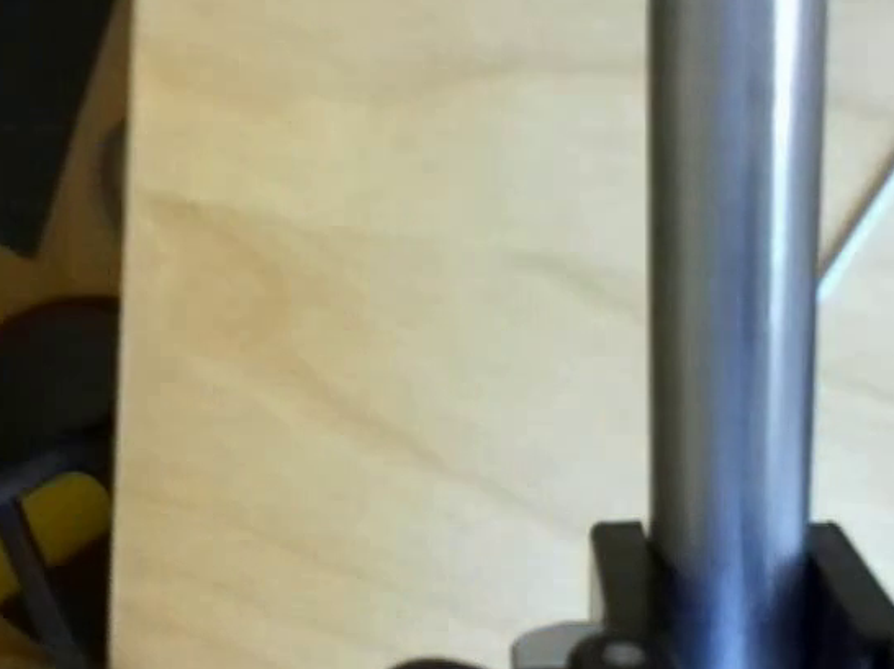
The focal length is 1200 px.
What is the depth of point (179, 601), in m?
0.264
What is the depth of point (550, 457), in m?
0.244
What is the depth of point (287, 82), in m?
0.228
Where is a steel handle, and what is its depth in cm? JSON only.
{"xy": [737, 267], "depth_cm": 14.3}
